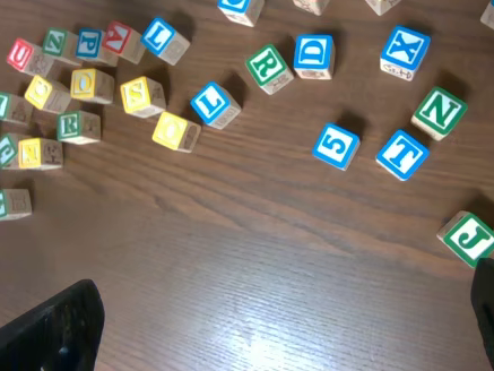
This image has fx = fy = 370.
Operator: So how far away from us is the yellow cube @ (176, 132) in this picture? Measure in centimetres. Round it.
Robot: Around 35 cm
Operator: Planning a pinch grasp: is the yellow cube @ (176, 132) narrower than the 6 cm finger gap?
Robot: Yes
